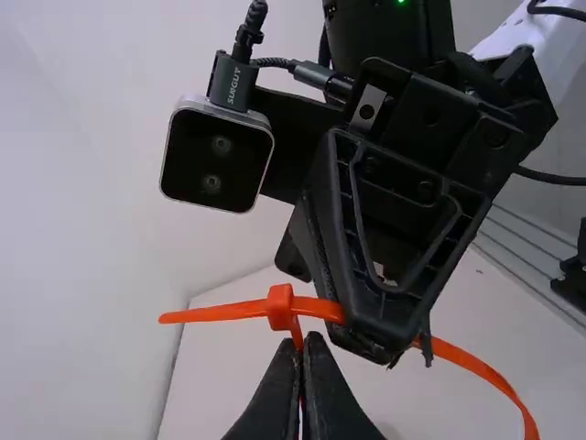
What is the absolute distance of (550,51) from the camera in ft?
0.759

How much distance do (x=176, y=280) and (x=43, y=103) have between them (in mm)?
499

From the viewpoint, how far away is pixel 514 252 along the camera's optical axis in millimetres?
635

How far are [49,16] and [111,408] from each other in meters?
0.739

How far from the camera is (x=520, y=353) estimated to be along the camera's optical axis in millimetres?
497

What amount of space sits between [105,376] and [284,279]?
1.435 ft

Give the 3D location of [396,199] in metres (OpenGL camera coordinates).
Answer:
(0.034, 0.009, -0.127)

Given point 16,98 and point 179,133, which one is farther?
point 16,98

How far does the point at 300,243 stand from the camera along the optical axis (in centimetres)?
13.1

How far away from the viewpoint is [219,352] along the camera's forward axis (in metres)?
0.736

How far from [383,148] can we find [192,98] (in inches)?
3.11

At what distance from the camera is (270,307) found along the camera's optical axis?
0.084 meters

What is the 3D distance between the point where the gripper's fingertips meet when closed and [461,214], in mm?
69

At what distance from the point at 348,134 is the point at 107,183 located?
84.4 centimetres

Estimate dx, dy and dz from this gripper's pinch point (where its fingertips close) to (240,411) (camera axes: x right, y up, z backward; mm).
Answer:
(-100, -275, -491)

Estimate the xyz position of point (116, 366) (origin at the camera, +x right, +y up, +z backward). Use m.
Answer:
(-0.315, -0.244, -0.605)

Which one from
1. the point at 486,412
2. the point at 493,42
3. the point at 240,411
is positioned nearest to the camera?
the point at 493,42

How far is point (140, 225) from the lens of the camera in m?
0.889

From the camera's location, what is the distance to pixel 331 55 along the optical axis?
0.220 meters

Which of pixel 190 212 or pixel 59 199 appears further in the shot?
pixel 190 212

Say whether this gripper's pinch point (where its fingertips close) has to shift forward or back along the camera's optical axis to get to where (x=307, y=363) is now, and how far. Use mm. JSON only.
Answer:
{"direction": "back", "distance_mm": 17}

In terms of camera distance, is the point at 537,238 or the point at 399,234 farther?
the point at 537,238

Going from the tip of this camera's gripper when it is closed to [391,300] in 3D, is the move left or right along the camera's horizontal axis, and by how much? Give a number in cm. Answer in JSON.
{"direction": "right", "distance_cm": 2.1}

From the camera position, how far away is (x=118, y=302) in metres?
0.685

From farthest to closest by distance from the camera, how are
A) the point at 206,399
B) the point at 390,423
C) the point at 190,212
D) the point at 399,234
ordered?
the point at 190,212 → the point at 206,399 → the point at 390,423 → the point at 399,234

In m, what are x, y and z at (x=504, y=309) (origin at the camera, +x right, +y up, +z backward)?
(0.328, -0.138, -0.572)

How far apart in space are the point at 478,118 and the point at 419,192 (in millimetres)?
34
